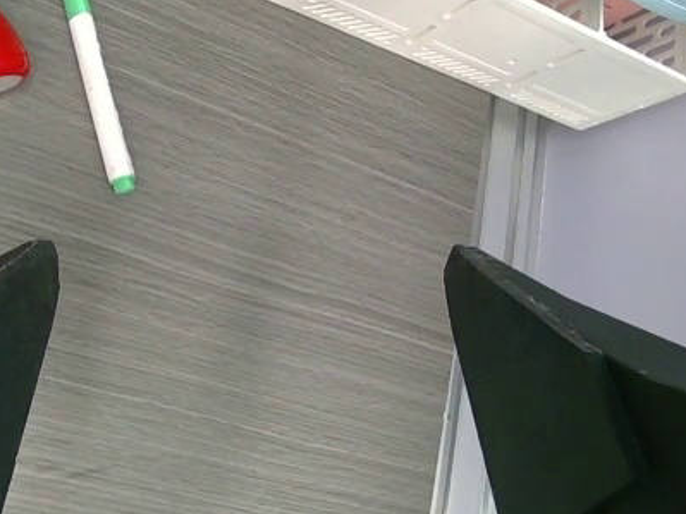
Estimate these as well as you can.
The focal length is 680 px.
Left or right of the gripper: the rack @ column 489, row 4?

right

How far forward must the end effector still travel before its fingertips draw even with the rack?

approx. 223 millimeters

